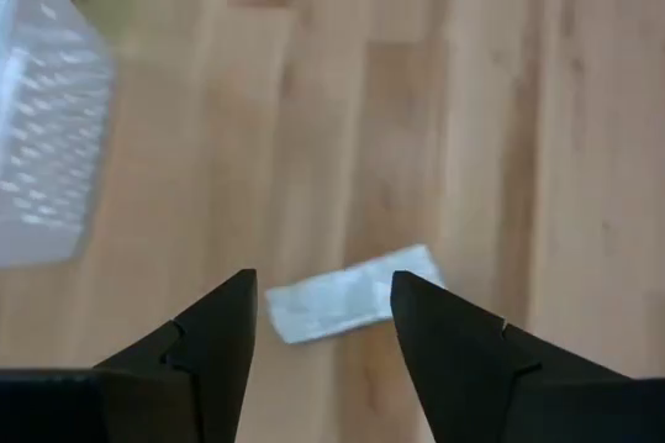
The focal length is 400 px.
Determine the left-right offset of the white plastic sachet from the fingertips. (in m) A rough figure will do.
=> 0.01 to the right
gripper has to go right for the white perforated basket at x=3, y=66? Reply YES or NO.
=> NO
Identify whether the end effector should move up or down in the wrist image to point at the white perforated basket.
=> up
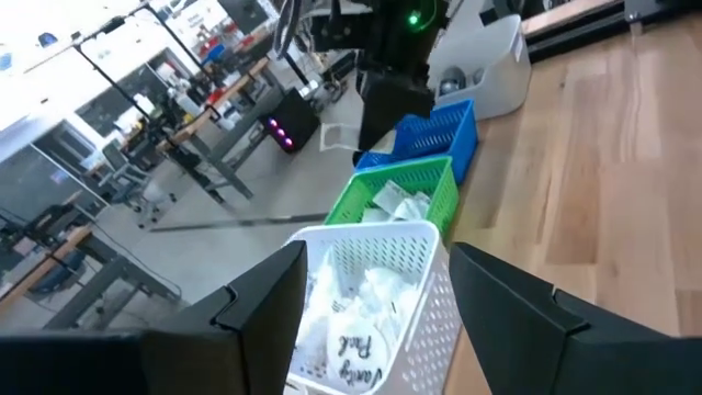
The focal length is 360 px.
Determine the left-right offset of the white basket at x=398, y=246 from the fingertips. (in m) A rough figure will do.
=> 0.03 to the right
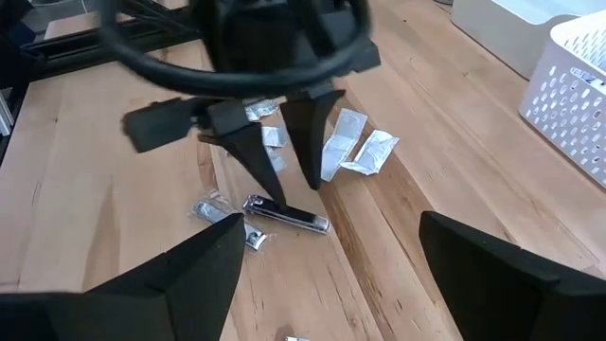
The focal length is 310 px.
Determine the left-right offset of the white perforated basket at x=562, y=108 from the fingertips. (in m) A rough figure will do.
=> 0.21 to the right
